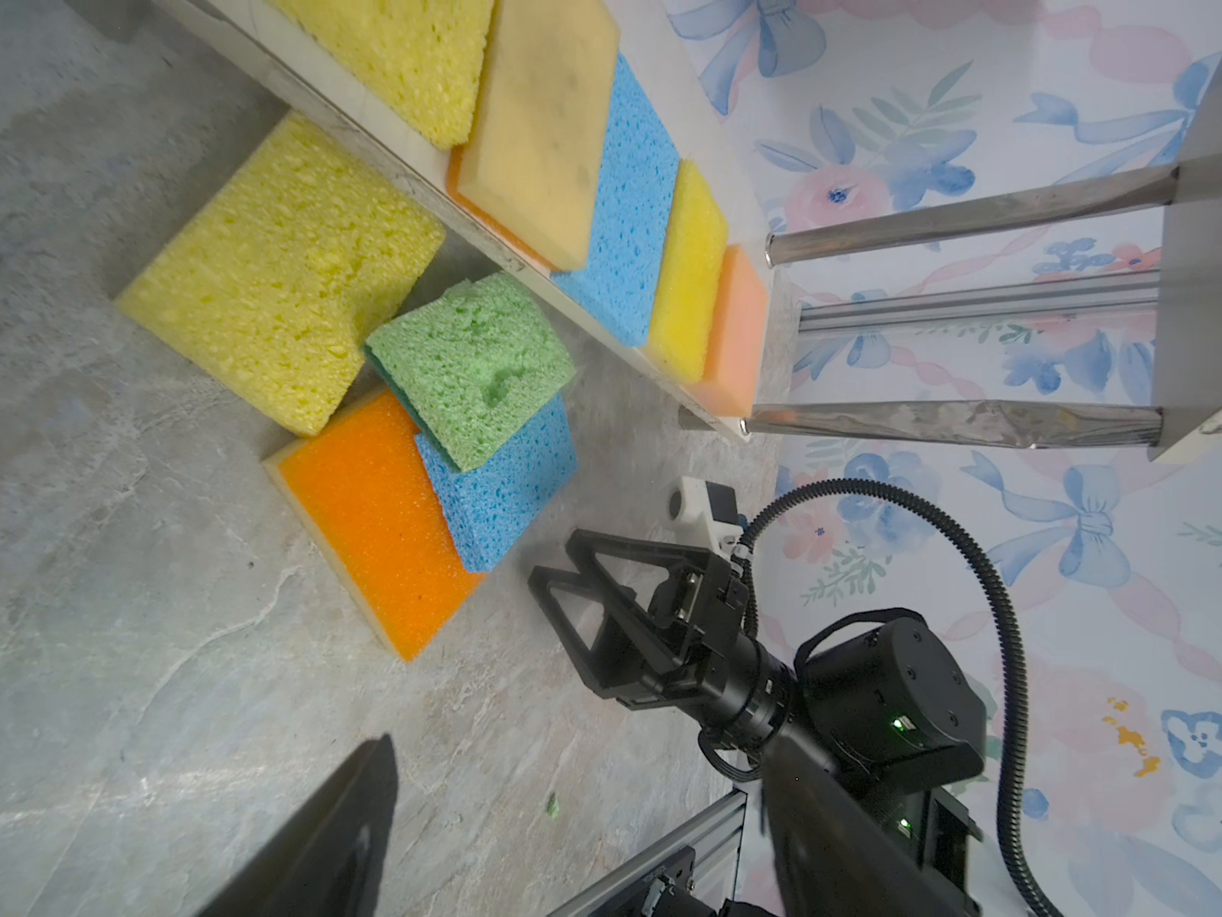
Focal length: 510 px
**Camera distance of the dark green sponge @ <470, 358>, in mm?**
about 253mm

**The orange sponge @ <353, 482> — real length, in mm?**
about 115mm

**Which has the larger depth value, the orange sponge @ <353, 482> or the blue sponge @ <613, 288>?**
the blue sponge

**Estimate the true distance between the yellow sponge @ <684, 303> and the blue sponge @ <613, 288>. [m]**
about 0.074m

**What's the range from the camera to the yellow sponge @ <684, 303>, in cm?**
about 33.1cm

